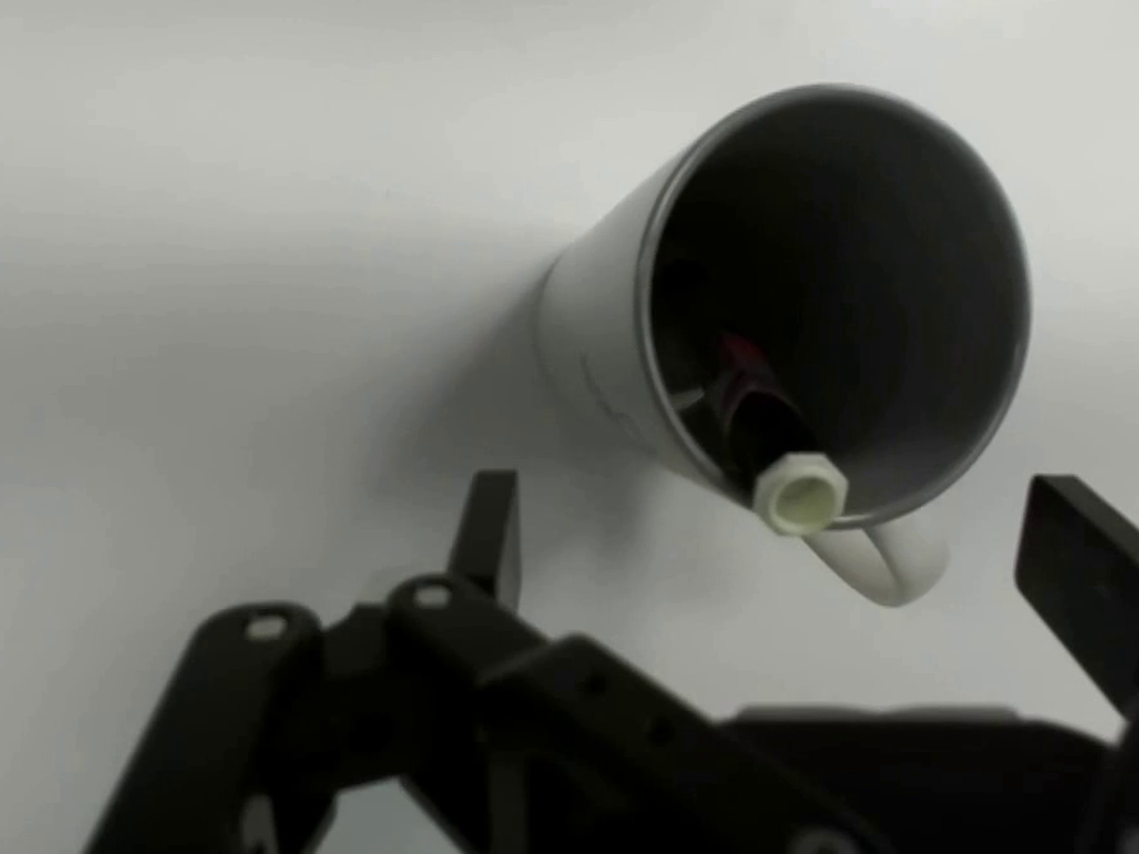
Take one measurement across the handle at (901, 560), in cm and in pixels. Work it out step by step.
Real span ≈ 2.5 cm
Opposite edges: (838, 573), (948, 552)
Span in pixels = sqrt((948 - 838)^2 + (573 - 552)^2) = 112 px
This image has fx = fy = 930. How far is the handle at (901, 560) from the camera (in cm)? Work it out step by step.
Depth = focal length * real span / span in pixels = 930 * 2.5 / 112 = 20.8 cm
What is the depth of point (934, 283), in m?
0.213
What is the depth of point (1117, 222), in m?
0.351
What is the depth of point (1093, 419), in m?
0.351
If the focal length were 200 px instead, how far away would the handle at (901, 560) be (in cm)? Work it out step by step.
Depth = focal length * real span / span in pixels = 200 * 2.5 / 112 = 4.5 cm
